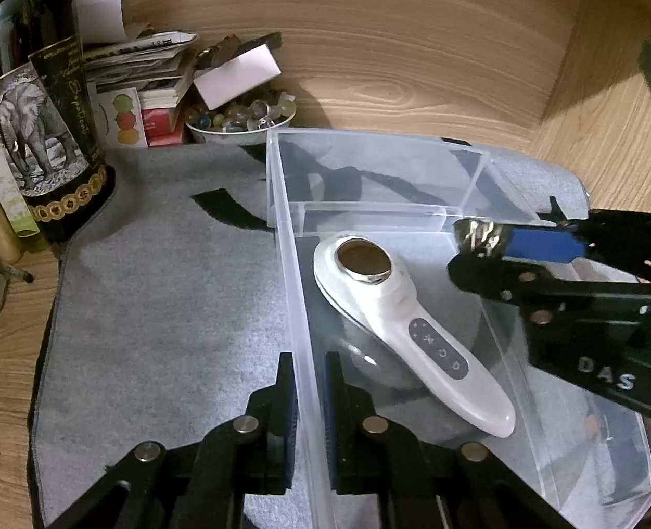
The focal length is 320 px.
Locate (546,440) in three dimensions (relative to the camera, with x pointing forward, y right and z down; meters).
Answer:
(0.144, 0.143, 0.108)

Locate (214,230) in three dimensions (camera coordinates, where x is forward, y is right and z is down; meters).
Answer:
(0.214, -0.078, -0.025)

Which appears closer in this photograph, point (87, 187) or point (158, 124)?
point (87, 187)

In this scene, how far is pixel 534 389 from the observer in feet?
0.551

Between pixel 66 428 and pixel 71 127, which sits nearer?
pixel 66 428

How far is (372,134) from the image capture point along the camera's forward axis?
7.39 inches

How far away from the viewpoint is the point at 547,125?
392mm

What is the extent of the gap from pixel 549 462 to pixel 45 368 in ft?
1.043

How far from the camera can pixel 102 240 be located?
0.595 feet

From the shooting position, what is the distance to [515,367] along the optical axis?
17.7 cm

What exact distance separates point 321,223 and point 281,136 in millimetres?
72

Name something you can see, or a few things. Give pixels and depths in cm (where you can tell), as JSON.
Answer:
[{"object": "dark wine bottle", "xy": [35, 102]}, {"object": "wooden tabletop", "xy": [415, 50], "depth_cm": 31.1}, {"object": "grey mat", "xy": [165, 300], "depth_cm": 17.5}]

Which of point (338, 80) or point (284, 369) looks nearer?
point (284, 369)

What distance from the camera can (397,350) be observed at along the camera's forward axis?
0.157 metres

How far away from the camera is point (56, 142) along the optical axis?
0.128m

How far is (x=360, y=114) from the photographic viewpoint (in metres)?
0.367

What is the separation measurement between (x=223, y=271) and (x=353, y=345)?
0.302 ft

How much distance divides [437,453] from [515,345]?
15.9 centimetres
